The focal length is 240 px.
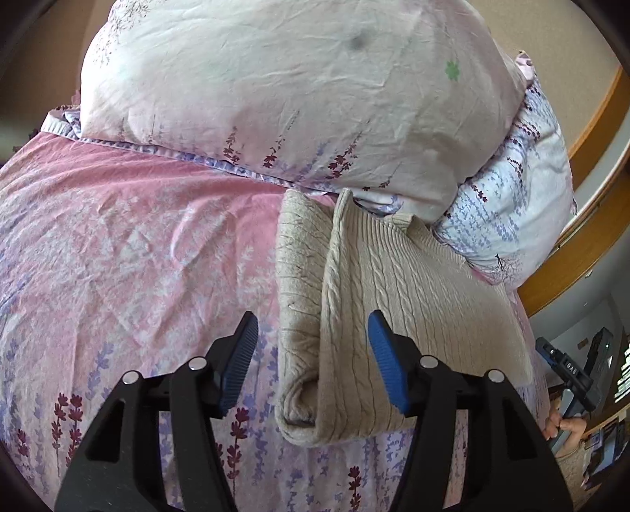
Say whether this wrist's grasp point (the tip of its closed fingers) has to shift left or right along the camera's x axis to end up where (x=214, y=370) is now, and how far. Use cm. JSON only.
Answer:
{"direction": "left", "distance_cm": 3.3}

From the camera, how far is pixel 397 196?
0.886 ft

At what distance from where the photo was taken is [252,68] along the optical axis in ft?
0.44

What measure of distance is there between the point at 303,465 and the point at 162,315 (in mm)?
125

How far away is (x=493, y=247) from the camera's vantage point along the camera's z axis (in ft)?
1.12

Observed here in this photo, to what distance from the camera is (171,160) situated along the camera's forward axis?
19.7 cm

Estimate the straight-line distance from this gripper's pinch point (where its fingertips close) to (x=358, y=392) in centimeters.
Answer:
6.2

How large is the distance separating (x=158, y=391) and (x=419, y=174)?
28.0 centimetres

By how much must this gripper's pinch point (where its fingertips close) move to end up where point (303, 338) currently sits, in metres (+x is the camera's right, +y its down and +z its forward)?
(-0.006, 0.016, 0.016)

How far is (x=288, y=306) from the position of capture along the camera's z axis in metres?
0.16

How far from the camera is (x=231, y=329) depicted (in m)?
0.14

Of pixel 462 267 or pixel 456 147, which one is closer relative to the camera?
pixel 456 147

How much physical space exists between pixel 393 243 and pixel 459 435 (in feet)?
0.77

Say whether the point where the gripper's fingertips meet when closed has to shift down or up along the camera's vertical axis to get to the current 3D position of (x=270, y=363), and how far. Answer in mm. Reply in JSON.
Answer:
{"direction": "down", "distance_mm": 32}

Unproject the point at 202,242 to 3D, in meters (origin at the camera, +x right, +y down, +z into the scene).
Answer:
(-0.082, -0.011, 0.167)

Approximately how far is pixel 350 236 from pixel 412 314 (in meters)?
0.10

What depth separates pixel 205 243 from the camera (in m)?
0.17

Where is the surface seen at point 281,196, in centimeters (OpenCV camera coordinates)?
(-3.4, -6.3, 24.5)

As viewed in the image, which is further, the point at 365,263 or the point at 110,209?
the point at 365,263

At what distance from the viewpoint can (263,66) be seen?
0.13 m

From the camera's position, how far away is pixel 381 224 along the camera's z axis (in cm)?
27.7

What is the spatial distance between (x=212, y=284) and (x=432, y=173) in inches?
9.78

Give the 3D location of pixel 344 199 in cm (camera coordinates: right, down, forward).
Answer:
(3.1, -5.8, 23.7)

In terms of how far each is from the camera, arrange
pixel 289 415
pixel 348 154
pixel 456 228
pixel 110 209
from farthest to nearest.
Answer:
pixel 456 228, pixel 348 154, pixel 110 209, pixel 289 415

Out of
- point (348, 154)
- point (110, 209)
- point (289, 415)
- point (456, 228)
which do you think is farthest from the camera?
point (456, 228)

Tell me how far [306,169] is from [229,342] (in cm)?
18.2

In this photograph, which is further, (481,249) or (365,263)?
(481,249)
